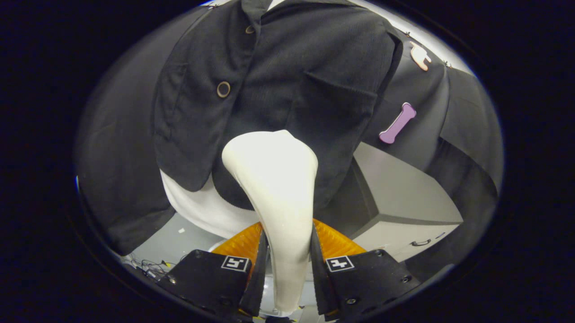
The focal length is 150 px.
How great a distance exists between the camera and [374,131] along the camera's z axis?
685mm

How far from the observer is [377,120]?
63.7cm

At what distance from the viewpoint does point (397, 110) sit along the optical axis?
0.573 metres

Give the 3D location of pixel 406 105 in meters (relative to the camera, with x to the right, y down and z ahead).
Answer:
(0.632, -0.372, 0.534)

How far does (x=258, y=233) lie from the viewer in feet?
0.350

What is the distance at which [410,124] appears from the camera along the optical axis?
0.604 m

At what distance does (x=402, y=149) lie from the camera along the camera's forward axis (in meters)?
0.715

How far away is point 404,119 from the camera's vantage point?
597 mm

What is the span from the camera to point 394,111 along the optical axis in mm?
581

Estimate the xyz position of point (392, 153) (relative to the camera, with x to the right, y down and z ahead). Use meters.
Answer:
(0.638, -0.078, 0.752)

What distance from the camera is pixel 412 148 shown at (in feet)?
2.261

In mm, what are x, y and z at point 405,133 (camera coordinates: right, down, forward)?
(685, -208, 649)
